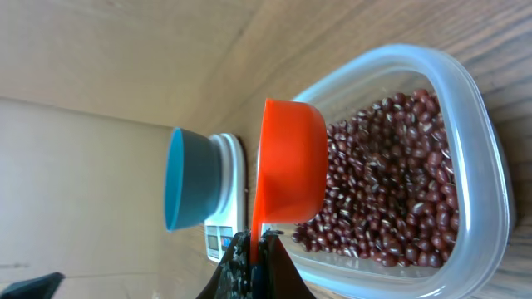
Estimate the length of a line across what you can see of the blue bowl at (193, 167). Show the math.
Physical size ≈ 13.8 cm
Edges: (190, 226), (196, 134)
Size in pixels = √((196 − 190)² + (226 − 134)²) = 92 px
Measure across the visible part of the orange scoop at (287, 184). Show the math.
Physical size ≈ 2.9 cm
Edges: (257, 181), (324, 188)
Size in pixels = √((324 − 257)² + (188 − 181)²) = 67 px
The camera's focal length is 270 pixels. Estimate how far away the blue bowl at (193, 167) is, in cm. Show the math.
Depth = focal length × physical size ÷ size in pixels = 270 × 13.8 ÷ 92 = 40.5 cm
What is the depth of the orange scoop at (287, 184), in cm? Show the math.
Depth = focal length × physical size ÷ size in pixels = 270 × 2.9 ÷ 67 = 11.7 cm
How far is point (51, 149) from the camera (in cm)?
97.9
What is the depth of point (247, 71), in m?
0.489
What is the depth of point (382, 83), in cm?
14.5
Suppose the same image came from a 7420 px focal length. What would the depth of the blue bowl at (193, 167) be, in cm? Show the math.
Depth = focal length × physical size ÷ size in pixels = 7420 × 13.8 ÷ 92 = 1113.0 cm
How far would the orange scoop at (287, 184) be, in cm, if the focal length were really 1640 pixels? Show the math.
Depth = focal length × physical size ÷ size in pixels = 1640 × 2.9 ÷ 67 = 71.0 cm
